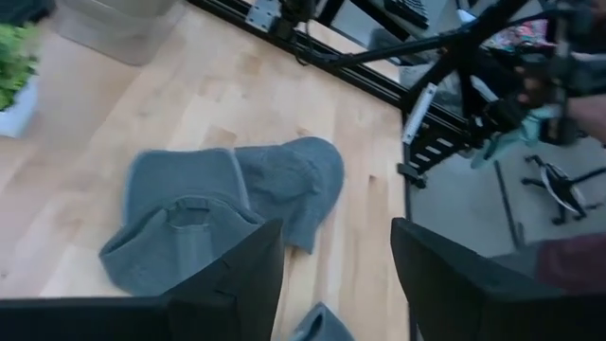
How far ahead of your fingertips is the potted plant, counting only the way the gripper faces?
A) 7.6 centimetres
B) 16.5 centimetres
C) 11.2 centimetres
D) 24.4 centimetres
D
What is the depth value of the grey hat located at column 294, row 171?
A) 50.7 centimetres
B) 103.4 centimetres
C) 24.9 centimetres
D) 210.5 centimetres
A
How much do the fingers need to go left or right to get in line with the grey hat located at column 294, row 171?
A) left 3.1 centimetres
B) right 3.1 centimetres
A
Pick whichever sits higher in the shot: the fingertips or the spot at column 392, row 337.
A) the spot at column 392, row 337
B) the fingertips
B
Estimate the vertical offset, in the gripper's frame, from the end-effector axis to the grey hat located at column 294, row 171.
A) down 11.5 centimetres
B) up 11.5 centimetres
A
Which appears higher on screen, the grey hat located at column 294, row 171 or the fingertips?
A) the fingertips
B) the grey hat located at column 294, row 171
B
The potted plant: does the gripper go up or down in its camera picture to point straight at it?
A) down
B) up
B
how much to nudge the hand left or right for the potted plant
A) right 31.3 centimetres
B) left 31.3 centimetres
B
